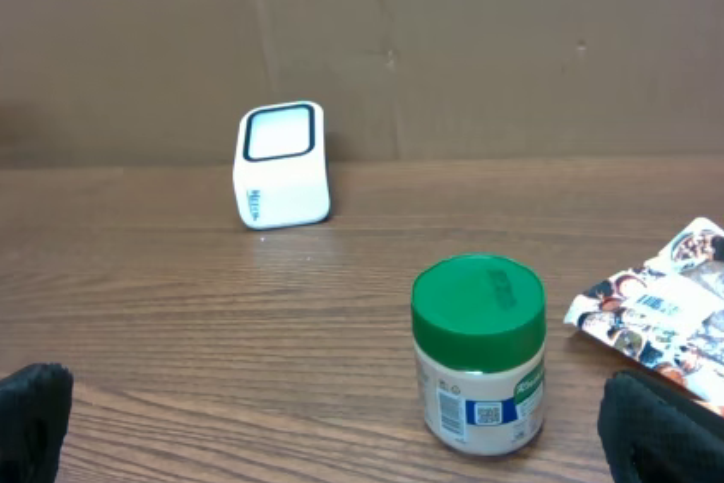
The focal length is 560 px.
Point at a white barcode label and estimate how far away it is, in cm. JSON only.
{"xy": [451, 406], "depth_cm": 27.3}
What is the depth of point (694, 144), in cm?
55.2
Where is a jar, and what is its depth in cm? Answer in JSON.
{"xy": [476, 295], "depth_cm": 27.4}
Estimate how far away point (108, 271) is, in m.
0.520
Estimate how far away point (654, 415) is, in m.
0.079
